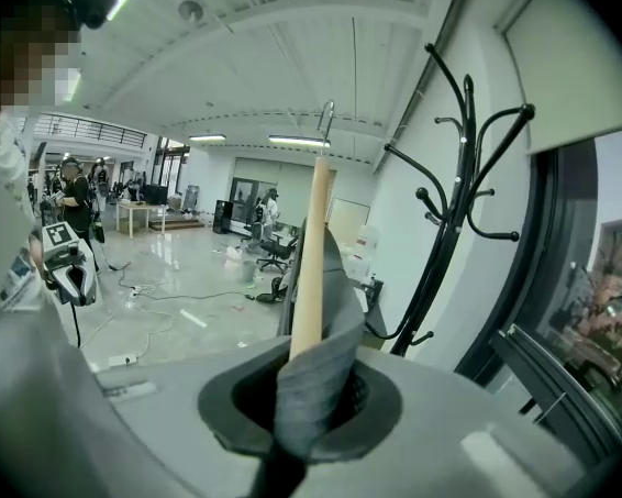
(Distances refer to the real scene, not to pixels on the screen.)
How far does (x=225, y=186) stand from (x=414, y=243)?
5.299 m

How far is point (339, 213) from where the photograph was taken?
3.954 m

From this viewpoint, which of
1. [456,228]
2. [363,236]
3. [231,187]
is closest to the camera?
[456,228]

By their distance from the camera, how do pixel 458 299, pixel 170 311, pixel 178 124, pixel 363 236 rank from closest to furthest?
pixel 458 299 < pixel 170 311 < pixel 363 236 < pixel 178 124

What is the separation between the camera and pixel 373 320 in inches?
38.01

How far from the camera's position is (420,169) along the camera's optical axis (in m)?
0.323

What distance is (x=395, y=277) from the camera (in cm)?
111.3

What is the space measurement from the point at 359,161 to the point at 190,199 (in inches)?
216.79

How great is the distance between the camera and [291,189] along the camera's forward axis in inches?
174.14

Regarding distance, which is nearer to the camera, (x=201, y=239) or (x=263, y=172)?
(x=201, y=239)

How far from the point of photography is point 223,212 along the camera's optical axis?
4576 millimetres

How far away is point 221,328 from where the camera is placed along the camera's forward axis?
144.8 centimetres

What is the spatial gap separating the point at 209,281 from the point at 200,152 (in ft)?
16.779

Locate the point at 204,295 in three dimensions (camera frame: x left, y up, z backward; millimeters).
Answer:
(1343, -584, -1844)

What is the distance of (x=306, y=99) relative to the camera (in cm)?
196.9

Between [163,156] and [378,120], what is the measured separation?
7.176 metres

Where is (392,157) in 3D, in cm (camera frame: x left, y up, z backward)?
(-133.2, 148.4, -236.3)

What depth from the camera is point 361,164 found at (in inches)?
153.21

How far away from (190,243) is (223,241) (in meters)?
0.907

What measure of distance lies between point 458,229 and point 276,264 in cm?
317.4

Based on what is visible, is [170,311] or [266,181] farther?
[266,181]

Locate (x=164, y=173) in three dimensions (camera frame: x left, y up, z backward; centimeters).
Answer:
(553.5, 291.6, -472.4)

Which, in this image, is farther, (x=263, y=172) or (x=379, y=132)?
(x=263, y=172)
